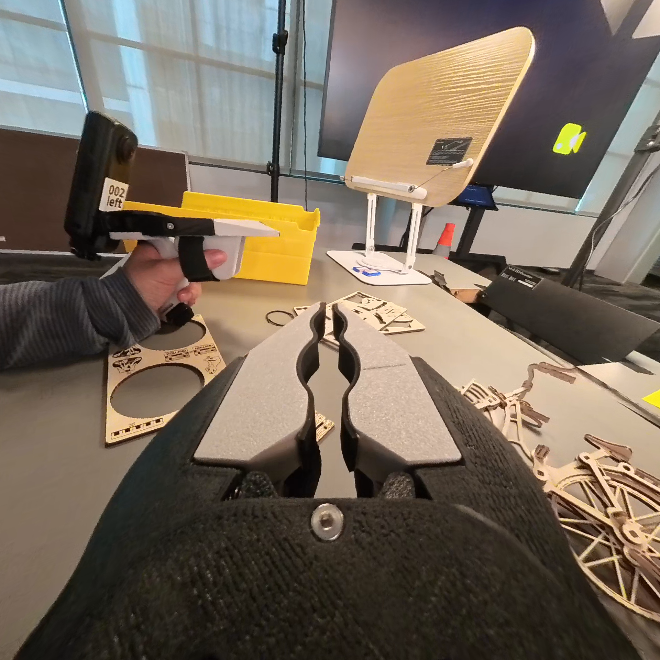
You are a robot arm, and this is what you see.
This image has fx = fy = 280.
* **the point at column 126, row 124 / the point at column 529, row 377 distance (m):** 3.12
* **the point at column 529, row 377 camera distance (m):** 0.23
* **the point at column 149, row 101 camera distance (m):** 2.15
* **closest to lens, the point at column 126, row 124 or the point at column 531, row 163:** point at column 531, row 163
